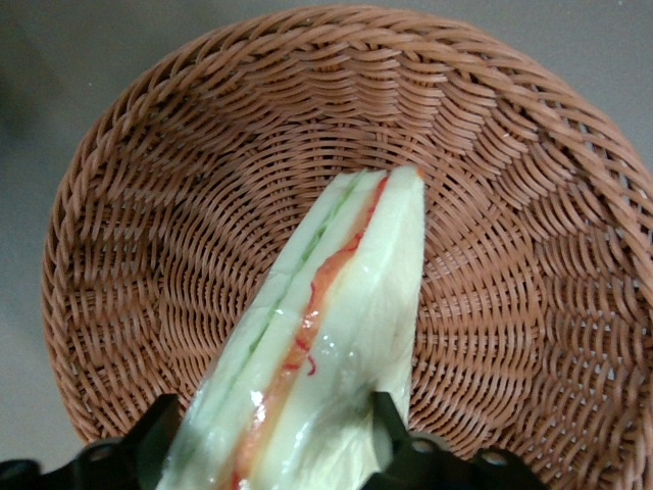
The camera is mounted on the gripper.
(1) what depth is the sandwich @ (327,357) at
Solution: It's roughly 13.3 cm from the lens.
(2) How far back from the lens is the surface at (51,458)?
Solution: 29.4 cm from the camera.
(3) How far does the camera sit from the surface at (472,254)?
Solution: Approximately 19.4 cm.
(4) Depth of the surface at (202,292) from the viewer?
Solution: Looks like 22.9 cm.
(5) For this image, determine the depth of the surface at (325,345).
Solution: The depth is 13.4 cm.
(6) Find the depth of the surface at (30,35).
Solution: Somewhere near 23.0 cm.
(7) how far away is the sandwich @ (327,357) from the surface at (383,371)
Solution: I get 3.1 cm.
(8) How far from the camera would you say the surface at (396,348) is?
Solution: 16.0 cm from the camera.
